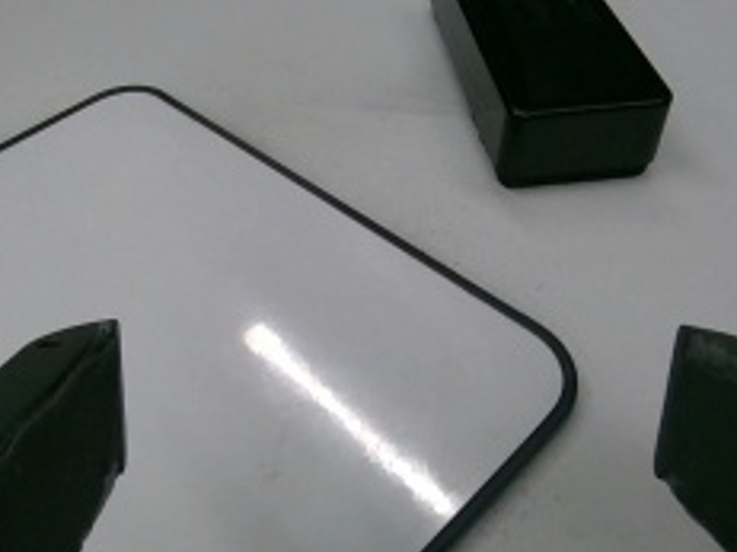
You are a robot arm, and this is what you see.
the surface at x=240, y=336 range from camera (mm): 179
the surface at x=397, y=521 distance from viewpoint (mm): 144
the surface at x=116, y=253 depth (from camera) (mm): 202
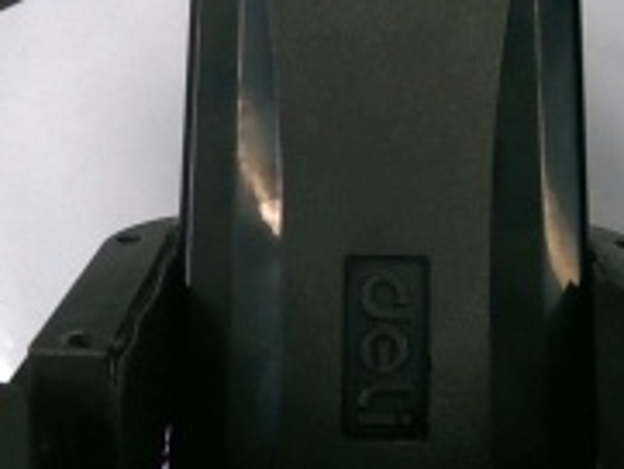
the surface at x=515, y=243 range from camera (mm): 79
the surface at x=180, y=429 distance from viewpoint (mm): 76
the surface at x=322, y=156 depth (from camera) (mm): 79
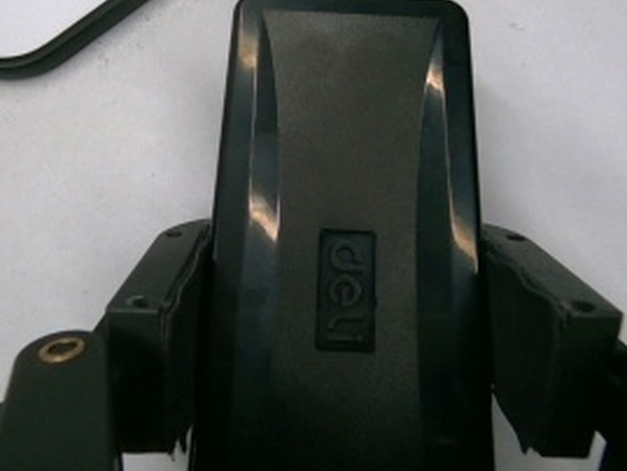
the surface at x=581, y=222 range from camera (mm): 122
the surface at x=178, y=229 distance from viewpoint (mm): 88
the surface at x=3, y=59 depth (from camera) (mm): 119
